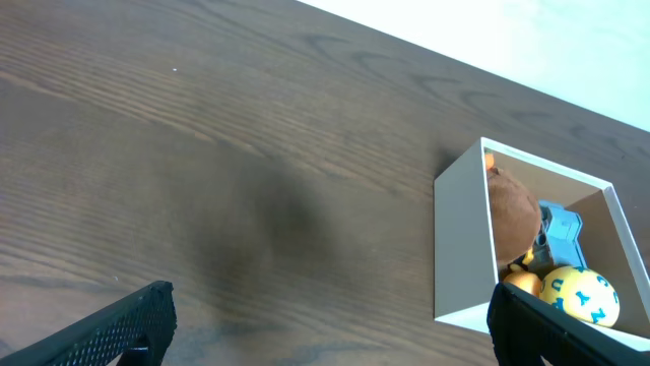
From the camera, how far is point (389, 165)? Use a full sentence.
The z-distance from the camera to point (389, 165) is 44.8 centimetres.

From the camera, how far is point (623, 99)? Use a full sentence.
The z-distance from the camera to point (623, 99) is 65.0 centimetres.

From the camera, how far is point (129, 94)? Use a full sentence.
The z-distance from the camera to point (129, 94) is 38.9 centimetres.

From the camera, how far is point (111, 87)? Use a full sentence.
The z-distance from the camera to point (111, 87) is 38.6 centimetres.

